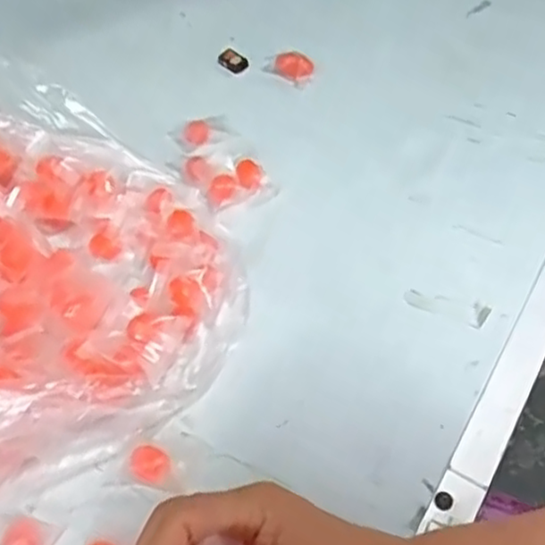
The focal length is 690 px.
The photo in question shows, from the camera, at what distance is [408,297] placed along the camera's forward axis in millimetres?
473

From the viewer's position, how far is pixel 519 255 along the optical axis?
1.600 feet

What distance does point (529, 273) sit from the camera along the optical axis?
18.83 inches

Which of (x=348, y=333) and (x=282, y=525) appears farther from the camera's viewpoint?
(x=348, y=333)

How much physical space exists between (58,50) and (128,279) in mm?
317

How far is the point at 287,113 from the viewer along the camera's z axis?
596mm

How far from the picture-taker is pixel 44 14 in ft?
2.365

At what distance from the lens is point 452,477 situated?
393mm

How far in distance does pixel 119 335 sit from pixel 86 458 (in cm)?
7.5

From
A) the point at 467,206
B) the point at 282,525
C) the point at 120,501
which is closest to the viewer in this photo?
the point at 282,525

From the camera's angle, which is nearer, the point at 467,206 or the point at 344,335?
the point at 344,335

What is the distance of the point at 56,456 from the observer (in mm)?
394

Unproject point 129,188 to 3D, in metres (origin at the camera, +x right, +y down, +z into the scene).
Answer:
(-0.106, -0.062, 0.517)

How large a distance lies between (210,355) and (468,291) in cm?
18.0

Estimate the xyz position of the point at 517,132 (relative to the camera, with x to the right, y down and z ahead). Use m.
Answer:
(0.203, -0.116, 0.567)

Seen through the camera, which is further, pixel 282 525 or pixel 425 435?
pixel 425 435

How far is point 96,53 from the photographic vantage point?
0.670 m

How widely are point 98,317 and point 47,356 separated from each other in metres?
0.039

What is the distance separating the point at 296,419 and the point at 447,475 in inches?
3.69

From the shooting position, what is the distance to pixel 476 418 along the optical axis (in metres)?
0.416

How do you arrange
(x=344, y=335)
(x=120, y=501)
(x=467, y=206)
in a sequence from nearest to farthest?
(x=120, y=501), (x=344, y=335), (x=467, y=206)

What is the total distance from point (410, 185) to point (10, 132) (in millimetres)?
304

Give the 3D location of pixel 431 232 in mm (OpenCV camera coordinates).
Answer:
(117, -29, 506)
